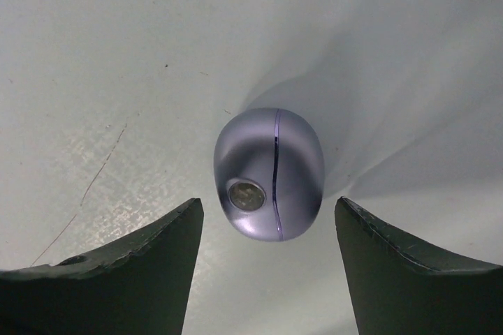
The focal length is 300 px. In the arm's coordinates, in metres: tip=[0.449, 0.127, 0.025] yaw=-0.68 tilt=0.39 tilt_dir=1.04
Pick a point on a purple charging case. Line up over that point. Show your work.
Purple charging case: pixel (268, 183)
Spot straight below the gripper: (268, 203)
Gap right in the picture: about 0.001 m
Gap up in the picture: about 0.024 m
Picture right, in the arm's axes = (cos(yaw), sin(yaw)) = (cos(-0.68), sin(-0.68)) = (0.778, -0.629)
Picture up, in the arm's axes = (-sin(yaw), cos(yaw)) = (0.629, 0.778)
Move = gap right * picture right + gap up * picture up = 0.001 * (0.778, -0.629) + 0.024 * (0.629, 0.778) = (0.016, 0.018) m
New position = tip + move = (0.449, 0.127) + (0.016, 0.018) = (0.465, 0.145) m
Length of the move = sqrt(0.016^2 + 0.018^2) = 0.024 m
Already lined up (within 0.02 m)? 0.024 >= 0.02, so no
